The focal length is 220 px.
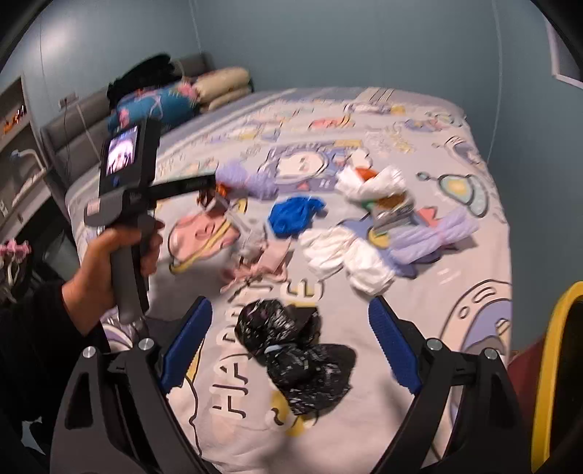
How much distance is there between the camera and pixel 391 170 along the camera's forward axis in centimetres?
30.2

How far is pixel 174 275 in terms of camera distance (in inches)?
12.08

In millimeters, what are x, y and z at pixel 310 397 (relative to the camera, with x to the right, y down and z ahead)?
(17, 138, 156)

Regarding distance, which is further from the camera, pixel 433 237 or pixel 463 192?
pixel 463 192

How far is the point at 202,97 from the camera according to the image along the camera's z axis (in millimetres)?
1341

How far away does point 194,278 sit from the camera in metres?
0.30

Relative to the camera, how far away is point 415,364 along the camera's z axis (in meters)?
0.07

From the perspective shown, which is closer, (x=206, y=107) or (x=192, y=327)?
(x=192, y=327)

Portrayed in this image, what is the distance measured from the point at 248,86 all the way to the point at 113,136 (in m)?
2.02

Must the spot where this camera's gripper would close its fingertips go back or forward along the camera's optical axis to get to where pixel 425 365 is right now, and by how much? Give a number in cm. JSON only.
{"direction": "back", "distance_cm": 6.4}

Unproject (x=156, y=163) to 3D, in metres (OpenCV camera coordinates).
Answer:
(-0.562, -0.309, 0.779)

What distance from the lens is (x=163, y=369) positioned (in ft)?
0.21

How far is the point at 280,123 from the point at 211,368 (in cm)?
82.5

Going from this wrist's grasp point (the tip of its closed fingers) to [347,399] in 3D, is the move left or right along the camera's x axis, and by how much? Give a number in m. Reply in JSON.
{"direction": "right", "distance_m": 0.050}

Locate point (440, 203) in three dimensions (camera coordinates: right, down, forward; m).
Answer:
(0.260, -0.059, 0.325)

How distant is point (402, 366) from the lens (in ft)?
0.25

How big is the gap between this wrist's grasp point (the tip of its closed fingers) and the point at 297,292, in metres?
0.13

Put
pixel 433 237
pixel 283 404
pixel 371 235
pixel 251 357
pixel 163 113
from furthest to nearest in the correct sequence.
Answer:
pixel 163 113
pixel 371 235
pixel 433 237
pixel 251 357
pixel 283 404

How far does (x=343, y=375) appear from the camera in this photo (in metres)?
0.17

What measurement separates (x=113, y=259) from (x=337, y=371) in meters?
0.25

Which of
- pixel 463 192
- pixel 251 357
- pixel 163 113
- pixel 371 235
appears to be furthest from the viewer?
pixel 163 113

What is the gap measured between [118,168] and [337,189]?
348 mm

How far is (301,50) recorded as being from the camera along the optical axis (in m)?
1.32

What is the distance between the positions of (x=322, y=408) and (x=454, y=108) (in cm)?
148.9

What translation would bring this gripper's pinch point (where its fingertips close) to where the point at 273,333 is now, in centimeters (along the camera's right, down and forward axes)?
(-1.7, 5.1, 6.2)

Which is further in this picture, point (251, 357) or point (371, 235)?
point (371, 235)

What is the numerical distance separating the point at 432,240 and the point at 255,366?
250mm
